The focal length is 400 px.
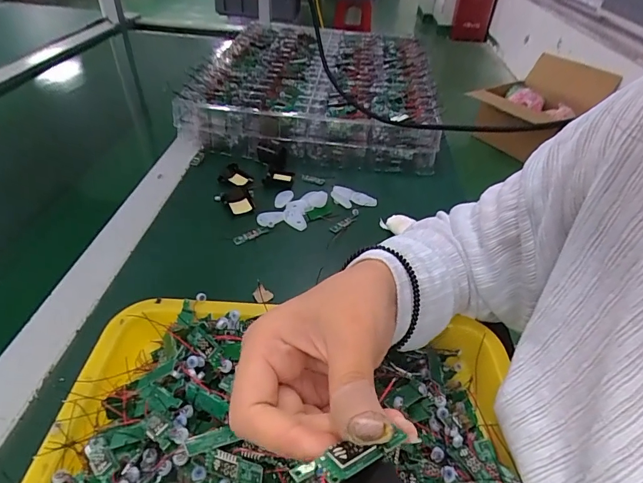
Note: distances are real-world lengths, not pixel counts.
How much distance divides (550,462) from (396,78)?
68.0 centimetres

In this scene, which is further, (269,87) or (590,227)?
(269,87)

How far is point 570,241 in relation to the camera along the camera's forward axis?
24.6 cm

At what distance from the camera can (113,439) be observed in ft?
0.845

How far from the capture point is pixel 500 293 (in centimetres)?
32.2

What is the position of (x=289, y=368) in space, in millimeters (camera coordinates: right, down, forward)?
(-14, 55, 175)

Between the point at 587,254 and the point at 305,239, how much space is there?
307 mm

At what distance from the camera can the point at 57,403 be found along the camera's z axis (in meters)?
0.281

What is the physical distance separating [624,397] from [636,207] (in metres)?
0.098

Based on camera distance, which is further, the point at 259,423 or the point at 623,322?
the point at 623,322

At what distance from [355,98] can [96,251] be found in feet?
1.478

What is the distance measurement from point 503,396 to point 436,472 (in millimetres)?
73

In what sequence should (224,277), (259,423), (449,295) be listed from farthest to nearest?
1. (224,277)
2. (449,295)
3. (259,423)

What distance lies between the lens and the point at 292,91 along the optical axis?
2.271 feet

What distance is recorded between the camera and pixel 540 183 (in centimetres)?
26.8

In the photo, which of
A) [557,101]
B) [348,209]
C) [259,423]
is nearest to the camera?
[259,423]

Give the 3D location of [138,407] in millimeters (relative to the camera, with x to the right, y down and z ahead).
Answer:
(-130, 118, 284)

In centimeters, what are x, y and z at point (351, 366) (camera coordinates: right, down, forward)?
(1.2, 5.0, 16.0)

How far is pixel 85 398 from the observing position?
11.27 inches

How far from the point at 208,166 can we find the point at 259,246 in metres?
0.193

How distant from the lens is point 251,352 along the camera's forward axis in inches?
6.79

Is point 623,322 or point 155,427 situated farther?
point 155,427

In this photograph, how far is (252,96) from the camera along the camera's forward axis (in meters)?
0.635
